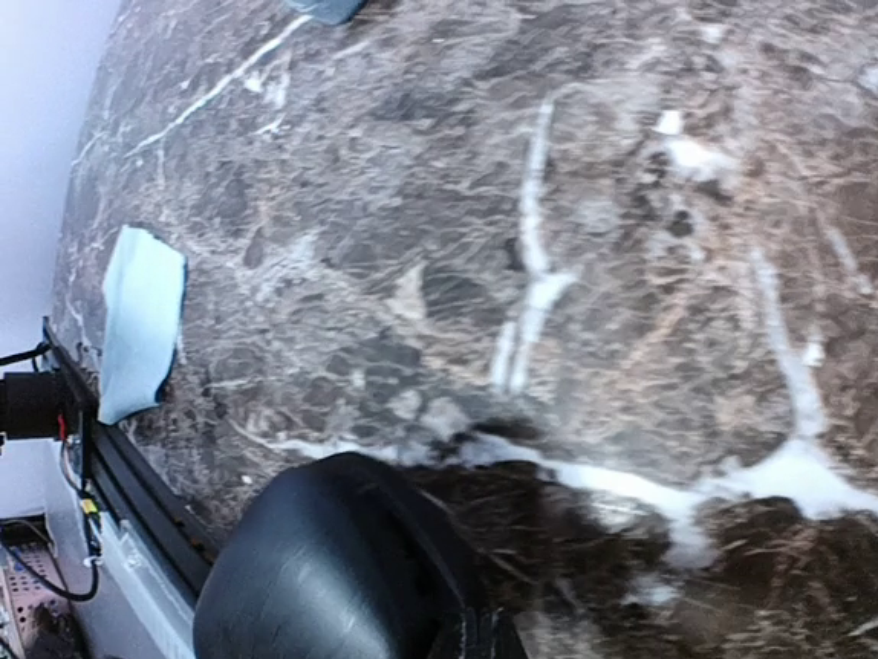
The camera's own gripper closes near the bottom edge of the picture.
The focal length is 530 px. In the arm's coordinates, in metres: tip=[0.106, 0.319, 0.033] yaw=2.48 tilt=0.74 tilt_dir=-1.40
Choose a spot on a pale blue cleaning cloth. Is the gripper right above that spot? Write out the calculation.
Pale blue cleaning cloth: at (144, 283)
Going straight down, the gripper lands at: (540, 590)
Gap right in the image ≈ -0.244 m
Gap up in the image ≈ 0.104 m
Image right, in the arm's axes = (cos(yaw), sin(yaw)) = (cos(2.48), sin(2.48)) = (-0.789, 0.614)
Image up, in the arm's axes = (-sin(yaw), cos(yaw)) = (-0.614, -0.789)
Move = gap right × image right + gap up × image up = -0.244 × (-0.789, 0.614) + 0.104 × (-0.614, -0.789) = (0.129, -0.232) m
Goal = tip + move = (0.106, 0.319) + (0.129, -0.232) = (0.235, 0.087) m
Length of the move = √(0.129² + (-0.232)²) = 0.265 m
Lined up (within 0.02 m)? 0.265 ≥ 0.02, so no
